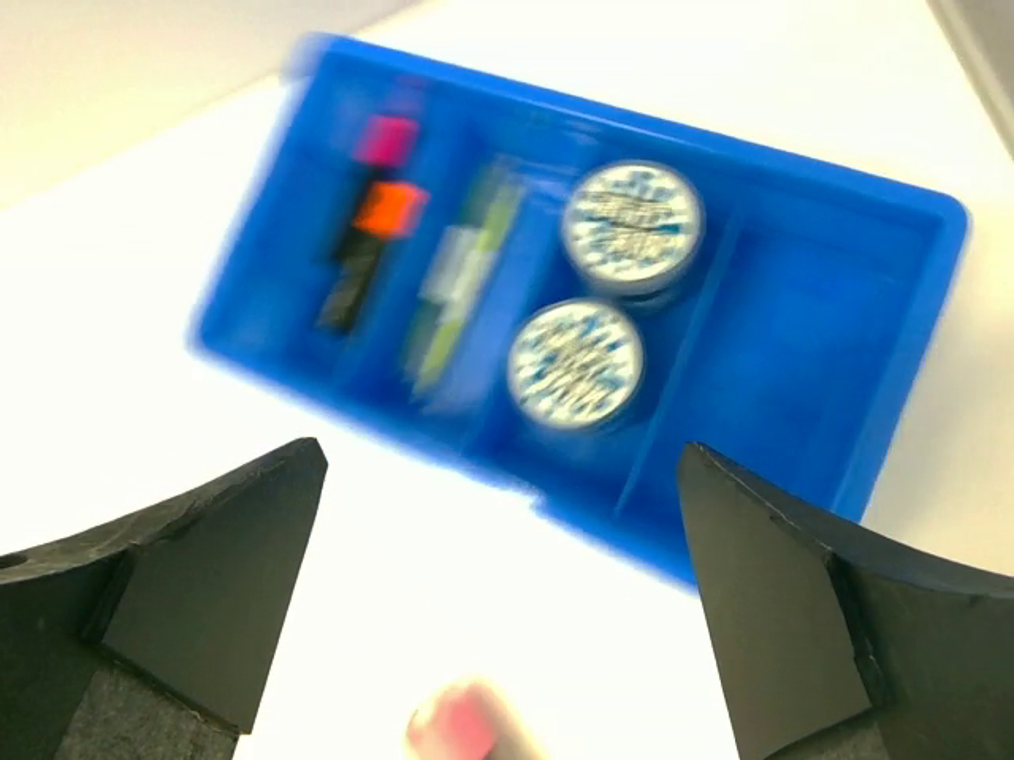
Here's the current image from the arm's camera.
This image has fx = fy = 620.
the white splash-printed lid seen at (575, 363) how wide
(1) 63 millimetres
(2) 88 millimetres
=> (1) 63 millimetres
Can you tell me whether the white splash-printed lid seen at (575, 363) or the blue rectangular plastic tray seen at (783, 364) is closer to the camera?
(1) the white splash-printed lid
(2) the blue rectangular plastic tray
=> (1) the white splash-printed lid
